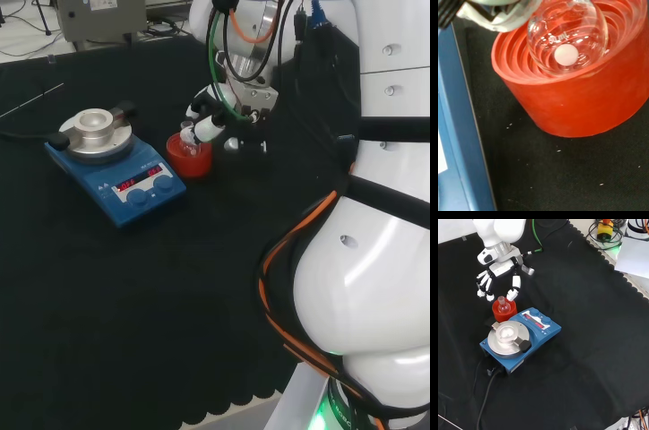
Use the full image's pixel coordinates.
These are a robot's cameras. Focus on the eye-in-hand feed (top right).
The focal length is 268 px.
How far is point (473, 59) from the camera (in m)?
0.266
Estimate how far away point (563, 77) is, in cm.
12.7
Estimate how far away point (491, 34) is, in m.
0.285
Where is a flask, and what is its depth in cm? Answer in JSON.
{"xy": [567, 33], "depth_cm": 14.7}
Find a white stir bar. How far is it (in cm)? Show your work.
Location: (566, 54)
Endpoints: (554, 54), (578, 54)
Span in pixels = 578 - 554 = 24 px
Physical span ≈ 1.3 cm
Distance from the camera = focal length · physical span / span in pixels = 268 · 1.3 / 24 = 14.5 cm
